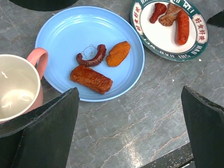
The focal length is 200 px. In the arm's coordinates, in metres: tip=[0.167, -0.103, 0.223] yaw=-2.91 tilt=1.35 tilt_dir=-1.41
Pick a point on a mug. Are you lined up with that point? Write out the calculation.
Mug: pixel (0, 88)
Where the gripper would land if it went straight down: (94, 133)
Gap right in the image: about -0.143 m
Gap up in the image: about 0.049 m
Image right, in the arm's axes = (cos(yaw), sin(yaw)) = (cos(-2.91), sin(-2.91)) = (-0.973, -0.230)
Image up, in the arm's axes = (-sin(yaw), cos(yaw)) = (0.230, -0.973)
Move = gap right * image right + gap up * image up = -0.143 * (-0.973, -0.230) + 0.049 * (0.230, -0.973) = (0.150, -0.015) m
New position = tip + move = (0.167, -0.103) + (0.150, -0.015) = (0.317, -0.118) m
Distance to move = sqrt(0.150^2 + (-0.015)^2) = 0.151 m
Lined up (within 0.02 m)? 0.151 >= 0.02, so no
